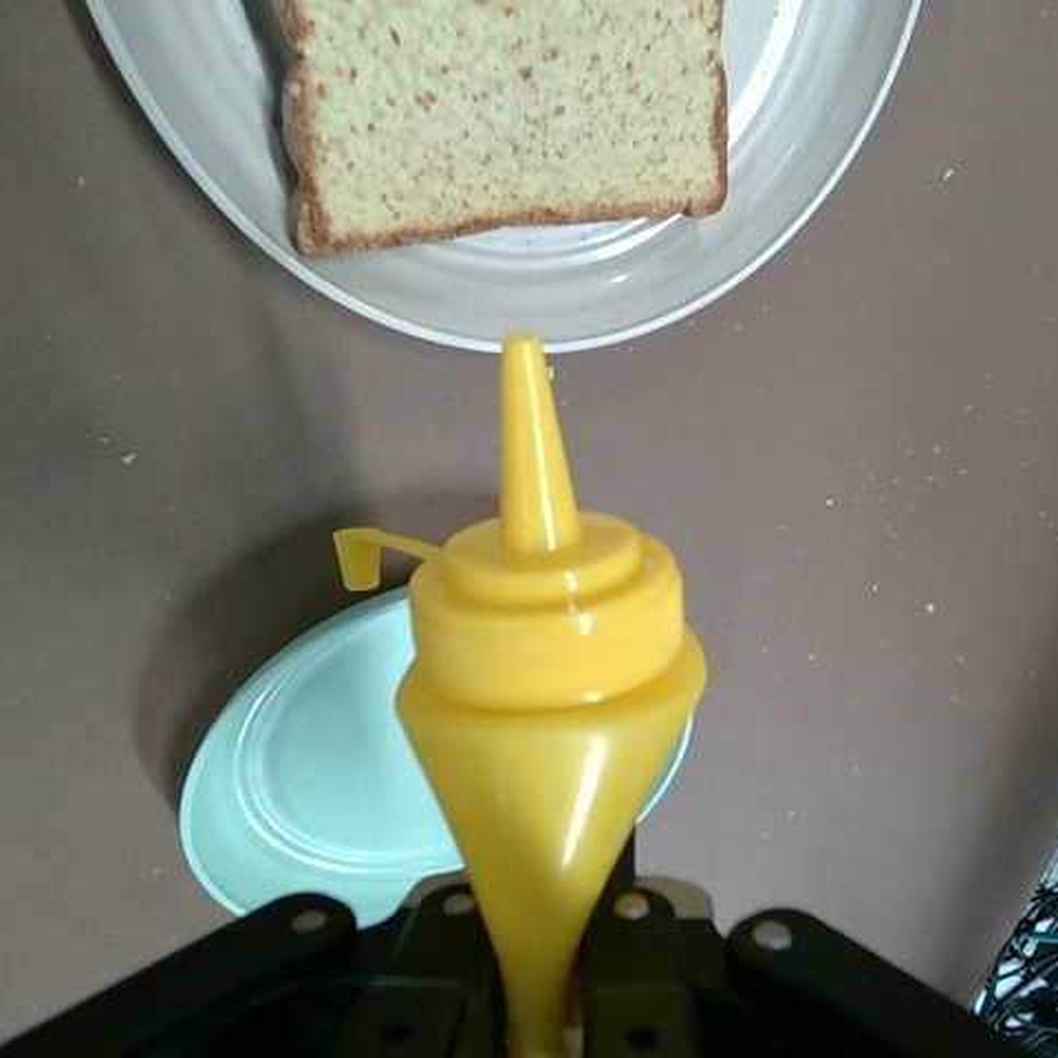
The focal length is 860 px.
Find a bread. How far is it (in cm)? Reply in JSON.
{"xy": [444, 120], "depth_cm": 19.8}
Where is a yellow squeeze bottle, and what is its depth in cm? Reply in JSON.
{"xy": [556, 677], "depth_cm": 10.5}
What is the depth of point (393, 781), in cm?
34.8
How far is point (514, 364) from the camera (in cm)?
11.0
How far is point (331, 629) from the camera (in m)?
0.274
